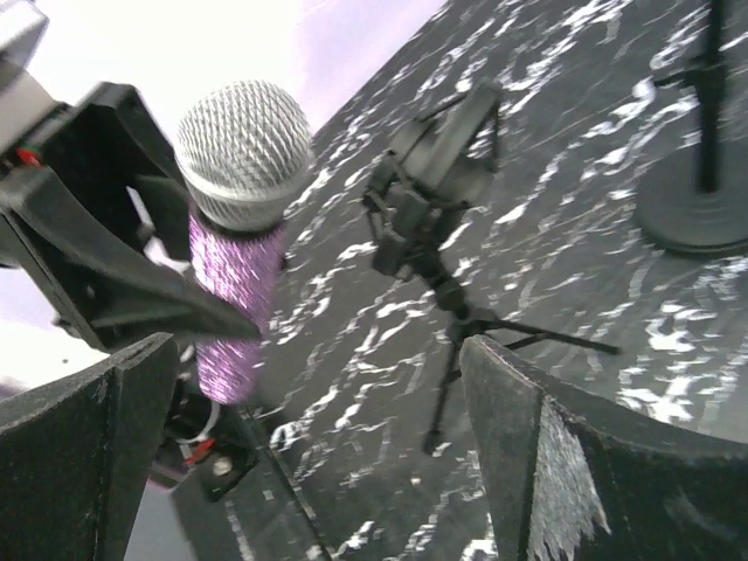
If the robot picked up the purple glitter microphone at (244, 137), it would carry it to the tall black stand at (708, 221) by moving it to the right in the frame.
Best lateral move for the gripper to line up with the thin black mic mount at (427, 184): right.
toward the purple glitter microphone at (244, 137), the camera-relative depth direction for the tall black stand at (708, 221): closer
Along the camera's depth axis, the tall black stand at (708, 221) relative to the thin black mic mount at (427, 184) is farther.
